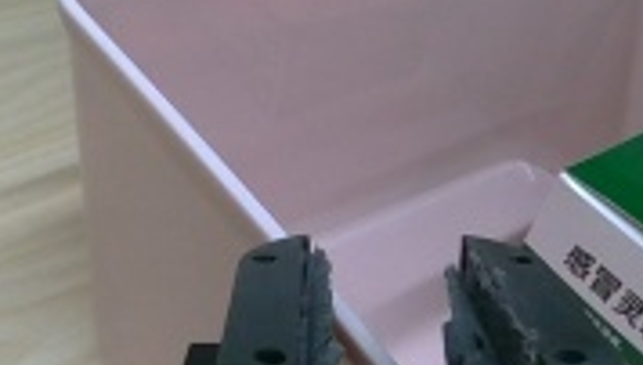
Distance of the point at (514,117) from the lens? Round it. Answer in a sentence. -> The depth is 31 cm.
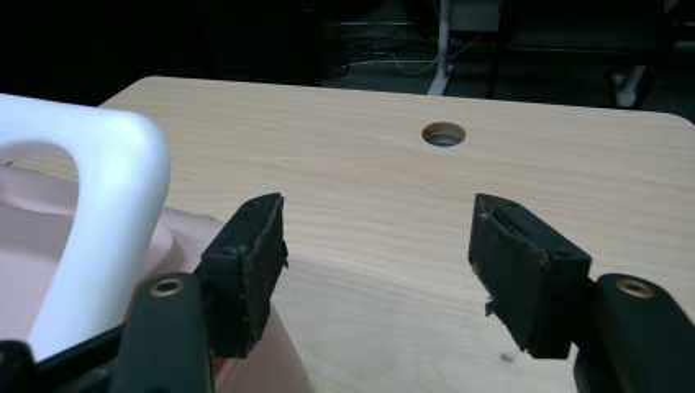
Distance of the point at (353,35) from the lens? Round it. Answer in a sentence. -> The depth is 221 cm.
